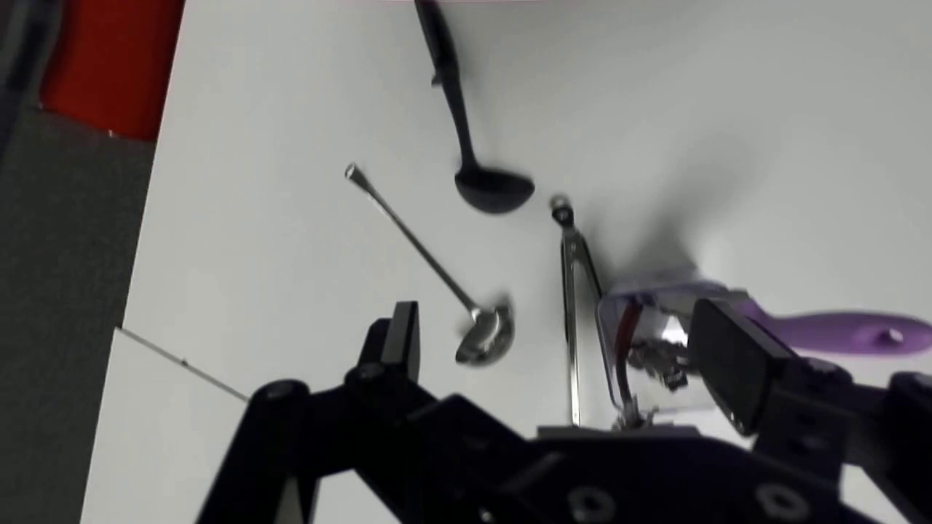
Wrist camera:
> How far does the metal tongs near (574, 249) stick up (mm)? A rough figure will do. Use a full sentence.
The metal tongs near (574, 249) rise 28 mm from the work surface.
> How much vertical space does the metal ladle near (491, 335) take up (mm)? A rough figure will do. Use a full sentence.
In this pose, the height of the metal ladle near (491, 335) is 71 mm.
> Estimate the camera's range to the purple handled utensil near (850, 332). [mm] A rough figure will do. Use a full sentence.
Relative to the camera, the purple handled utensil near (850, 332) sits at a depth of 279 mm.
